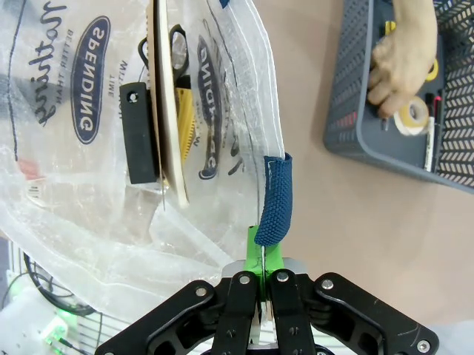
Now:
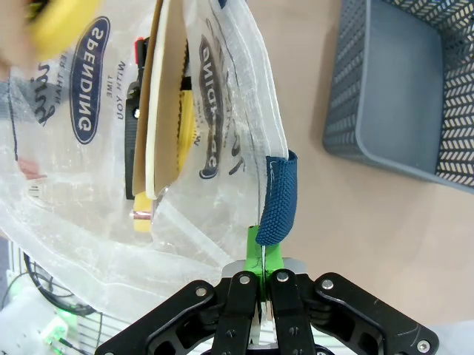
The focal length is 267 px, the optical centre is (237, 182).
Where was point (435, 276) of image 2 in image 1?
[436, 276]
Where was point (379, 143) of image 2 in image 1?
[380, 142]
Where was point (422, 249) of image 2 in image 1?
[423, 249]
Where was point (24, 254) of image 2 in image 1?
[24, 254]
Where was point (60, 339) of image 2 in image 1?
[60, 339]
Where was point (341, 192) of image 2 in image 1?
[342, 192]
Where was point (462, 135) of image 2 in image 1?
[462, 136]
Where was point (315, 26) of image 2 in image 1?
[317, 27]
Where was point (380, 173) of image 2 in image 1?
[381, 173]
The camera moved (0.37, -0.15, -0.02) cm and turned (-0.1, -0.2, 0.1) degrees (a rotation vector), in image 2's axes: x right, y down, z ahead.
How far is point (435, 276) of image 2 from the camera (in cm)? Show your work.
In image 1: (436, 276)
Lens distortion: too large to triangulate
Estimated depth ~ 37.2 cm
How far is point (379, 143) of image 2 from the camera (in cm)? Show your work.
In image 1: (380, 142)
Lens distortion: too large to triangulate
Estimated depth ~ 35.2 cm
